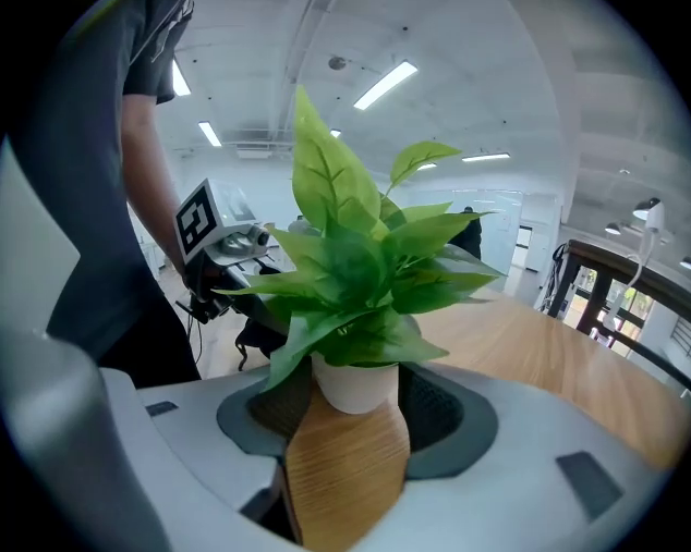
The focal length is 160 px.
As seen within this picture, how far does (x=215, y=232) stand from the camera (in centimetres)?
14.1

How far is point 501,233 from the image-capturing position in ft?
10.602

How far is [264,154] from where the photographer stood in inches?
139.07

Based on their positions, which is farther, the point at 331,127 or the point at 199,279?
the point at 331,127

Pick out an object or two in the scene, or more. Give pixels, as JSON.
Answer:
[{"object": "white pot", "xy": [354, 388]}]

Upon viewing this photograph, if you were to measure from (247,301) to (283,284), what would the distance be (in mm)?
89

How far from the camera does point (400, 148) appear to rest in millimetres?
3994

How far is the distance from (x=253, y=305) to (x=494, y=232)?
17.530ft

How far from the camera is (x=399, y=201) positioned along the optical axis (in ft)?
17.621

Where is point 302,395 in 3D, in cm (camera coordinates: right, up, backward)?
(-2.9, -7.8, -9.1)

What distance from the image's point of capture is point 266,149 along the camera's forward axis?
3.404m

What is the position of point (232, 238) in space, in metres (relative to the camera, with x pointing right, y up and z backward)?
(-0.133, 0.044, -0.170)

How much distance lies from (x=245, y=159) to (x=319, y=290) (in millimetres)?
5495

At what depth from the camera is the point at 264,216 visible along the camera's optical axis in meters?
4.262

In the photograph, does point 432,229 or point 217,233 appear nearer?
point 432,229

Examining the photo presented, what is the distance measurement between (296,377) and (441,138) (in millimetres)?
5443

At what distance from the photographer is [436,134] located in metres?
3.072

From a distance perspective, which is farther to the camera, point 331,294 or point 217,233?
point 217,233
